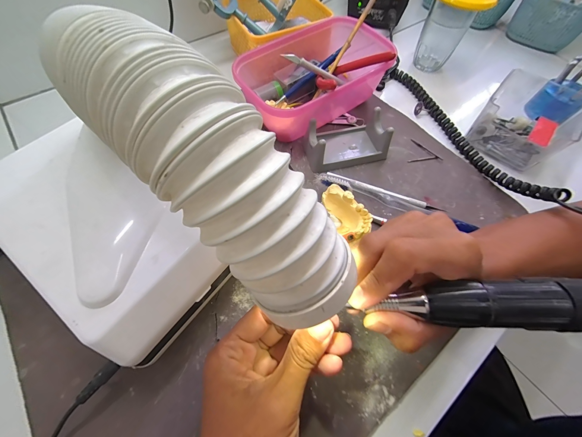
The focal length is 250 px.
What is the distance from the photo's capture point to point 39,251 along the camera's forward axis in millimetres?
173

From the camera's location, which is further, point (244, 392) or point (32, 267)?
point (32, 267)

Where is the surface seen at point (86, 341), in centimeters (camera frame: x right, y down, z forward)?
(-12.3, 7.4, 14.9)

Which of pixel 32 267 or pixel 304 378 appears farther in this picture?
pixel 32 267

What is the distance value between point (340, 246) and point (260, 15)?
454 mm

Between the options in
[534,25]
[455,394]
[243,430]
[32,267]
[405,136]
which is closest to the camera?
[243,430]

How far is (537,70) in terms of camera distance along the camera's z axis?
47.8 cm

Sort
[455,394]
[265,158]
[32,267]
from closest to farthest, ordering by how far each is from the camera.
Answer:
[265,158] < [32,267] < [455,394]

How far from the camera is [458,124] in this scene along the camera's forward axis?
22.92 inches

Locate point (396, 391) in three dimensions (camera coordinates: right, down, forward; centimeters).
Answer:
(8.4, 13.7, 19.6)

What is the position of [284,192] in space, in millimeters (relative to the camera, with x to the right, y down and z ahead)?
(-3, -11, 102)

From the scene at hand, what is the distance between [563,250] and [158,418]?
347 mm

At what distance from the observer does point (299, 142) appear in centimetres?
32.1

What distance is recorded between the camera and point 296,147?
12.43 inches

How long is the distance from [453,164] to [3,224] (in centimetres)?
44.0

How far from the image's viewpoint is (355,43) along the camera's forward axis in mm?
353

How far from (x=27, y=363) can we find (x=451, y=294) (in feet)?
1.02

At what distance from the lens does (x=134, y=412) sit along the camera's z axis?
0.18 meters

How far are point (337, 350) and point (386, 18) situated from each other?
55.0 cm

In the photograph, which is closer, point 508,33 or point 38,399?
point 38,399

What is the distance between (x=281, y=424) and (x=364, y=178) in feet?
0.80

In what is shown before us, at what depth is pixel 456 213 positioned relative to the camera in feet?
0.91

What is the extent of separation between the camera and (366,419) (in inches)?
7.35
